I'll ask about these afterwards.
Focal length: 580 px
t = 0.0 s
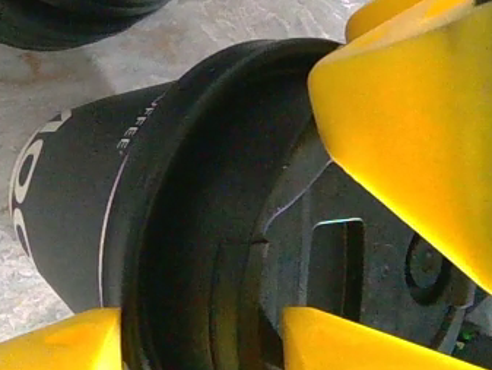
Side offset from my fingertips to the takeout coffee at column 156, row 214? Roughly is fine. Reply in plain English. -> 7 mm to the left.
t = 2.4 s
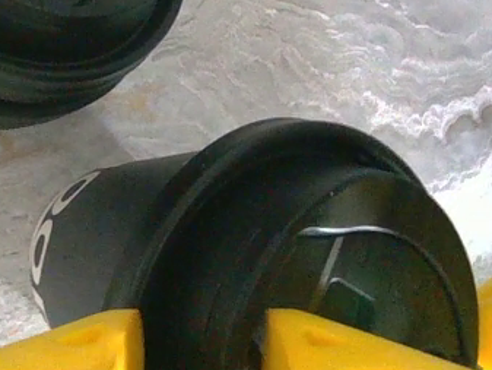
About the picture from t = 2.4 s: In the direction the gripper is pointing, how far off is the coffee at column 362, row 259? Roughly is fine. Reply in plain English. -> Close to 21 mm.
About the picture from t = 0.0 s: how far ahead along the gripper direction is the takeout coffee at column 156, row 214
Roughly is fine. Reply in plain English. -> Approx. 12 mm.
